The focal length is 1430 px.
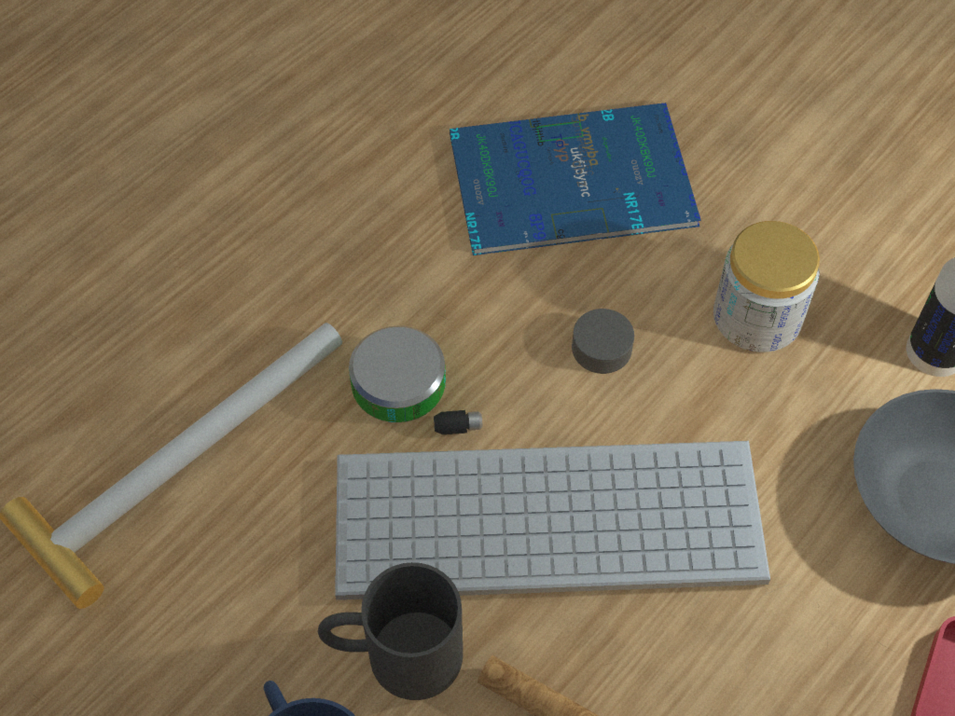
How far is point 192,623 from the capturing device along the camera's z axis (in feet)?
3.831

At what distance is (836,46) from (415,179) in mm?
474

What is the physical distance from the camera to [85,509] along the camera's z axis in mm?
1195

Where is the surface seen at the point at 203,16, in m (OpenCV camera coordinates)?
(-0.293, -0.366, 1.528)

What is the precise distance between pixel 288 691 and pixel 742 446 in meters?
0.437

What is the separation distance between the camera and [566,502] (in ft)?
3.955

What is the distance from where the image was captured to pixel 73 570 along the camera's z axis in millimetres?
1164

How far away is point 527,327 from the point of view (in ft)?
4.326

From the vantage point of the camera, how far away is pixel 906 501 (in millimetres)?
1220

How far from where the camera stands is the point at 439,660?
1.074m

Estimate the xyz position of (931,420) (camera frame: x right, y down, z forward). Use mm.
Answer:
(395, 55, 1241)

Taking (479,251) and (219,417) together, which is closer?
(219,417)

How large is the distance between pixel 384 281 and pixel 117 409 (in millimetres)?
272

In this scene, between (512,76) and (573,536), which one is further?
(512,76)

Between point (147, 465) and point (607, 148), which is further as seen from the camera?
point (607, 148)

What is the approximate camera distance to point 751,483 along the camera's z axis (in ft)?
3.997

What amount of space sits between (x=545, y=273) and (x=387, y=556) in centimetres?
32.8
